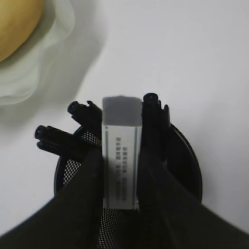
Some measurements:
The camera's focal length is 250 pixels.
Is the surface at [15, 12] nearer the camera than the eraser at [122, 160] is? no
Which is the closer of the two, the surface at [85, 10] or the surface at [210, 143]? the surface at [210, 143]
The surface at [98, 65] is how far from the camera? I'd estimate 266 mm.
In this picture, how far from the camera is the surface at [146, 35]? The depth is 259 mm.
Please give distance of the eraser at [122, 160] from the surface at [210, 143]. It's about 127 mm.
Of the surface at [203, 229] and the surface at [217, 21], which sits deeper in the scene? The surface at [217, 21], I'd say.
